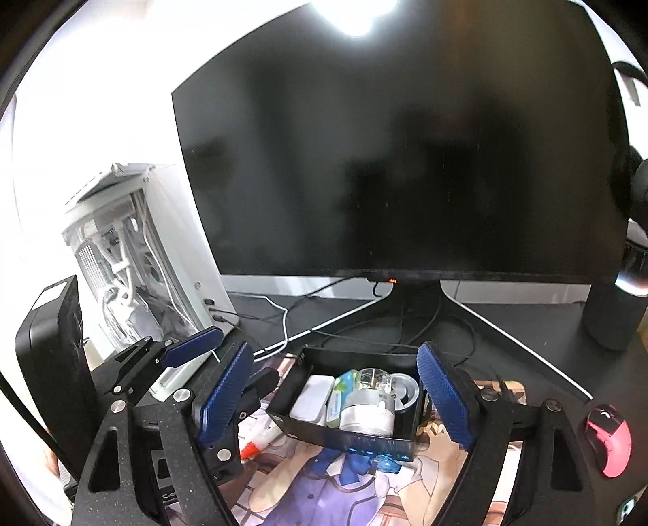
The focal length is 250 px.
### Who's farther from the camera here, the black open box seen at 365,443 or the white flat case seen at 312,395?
The white flat case is more distant.

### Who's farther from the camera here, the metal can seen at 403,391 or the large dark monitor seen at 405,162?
The metal can is more distant.

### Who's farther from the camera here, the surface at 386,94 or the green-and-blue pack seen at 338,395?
The green-and-blue pack seen at 338,395 is more distant.

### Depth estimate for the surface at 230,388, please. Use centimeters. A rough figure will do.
I'd estimate 8 centimeters.

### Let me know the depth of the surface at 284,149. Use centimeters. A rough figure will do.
Close to 25 centimeters.

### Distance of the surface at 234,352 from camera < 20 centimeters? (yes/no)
Yes.

